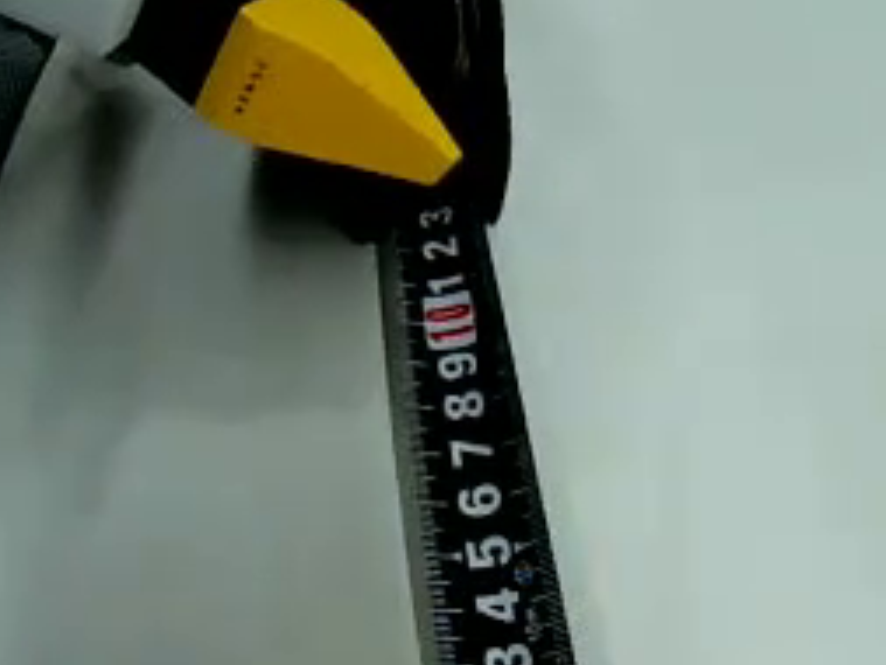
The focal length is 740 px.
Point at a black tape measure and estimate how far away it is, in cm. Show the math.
Position in the image: (488, 596)
Edges: (410, 540), (540, 513)
Size in pixels = sqrt((540 - 410)^2 + (540 - 513)^2) = 133 px
Physical size: about 2.3 cm
Distance from the camera = focal length * physical size / size in pixels = 740 * 2.3 / 133 = 12.8 cm
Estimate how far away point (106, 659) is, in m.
0.133
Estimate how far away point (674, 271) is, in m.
0.167
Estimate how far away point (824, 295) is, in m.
0.163
